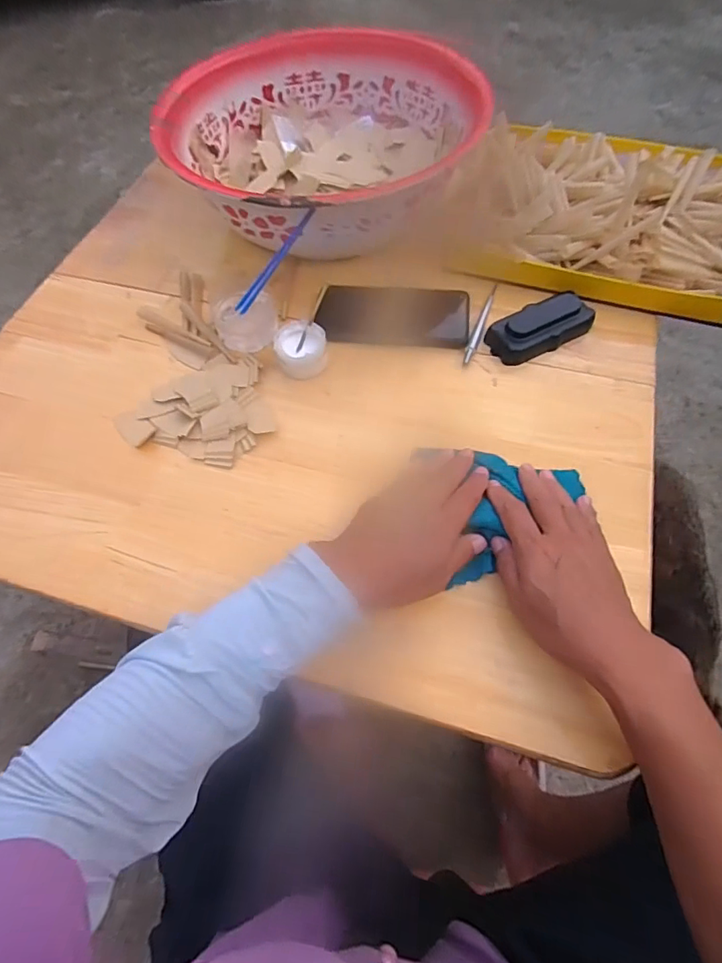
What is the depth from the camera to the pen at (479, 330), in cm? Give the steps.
Opposite edges: (496, 284), (465, 366)
Physical span across the view ≈ 9.2 cm
Span in the image = √((496 - 465)² + (366 - 284)²) = 88 px
Focal length ≈ 480 px
Distance from the camera = focal length × physical span / span in the image = 480 × 9.2 / 88 = 50.2 cm
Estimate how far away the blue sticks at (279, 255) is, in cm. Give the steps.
Opposite edges: (314, 212), (237, 313)
Physical span across the view ≈ 12.8 cm
Span in the image = √((314 - 237)² + (313 - 212)²) = 127 px
Distance from the camera = focal length × physical span / span in the image = 480 × 12.8 / 127 = 48.4 cm
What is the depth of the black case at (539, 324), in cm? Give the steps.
Opposite edges: (491, 354), (586, 304)
Physical span across the view ≈ 11.0 cm
Span in the image = √((586 - 491)² + (354 - 304)²) = 107 px
Distance from the camera = focal length × physical span / span in the image = 480 × 11.0 / 107 = 49.3 cm
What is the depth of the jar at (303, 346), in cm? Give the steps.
Opposite edges: (300, 320), (300, 379)
Physical span across the view ≈ 5.8 cm
Span in the image = 379 - 320 = 59 px
Distance from the camera = focal length × physical span / span in the image = 480 × 5.8 / 59 = 47.2 cm
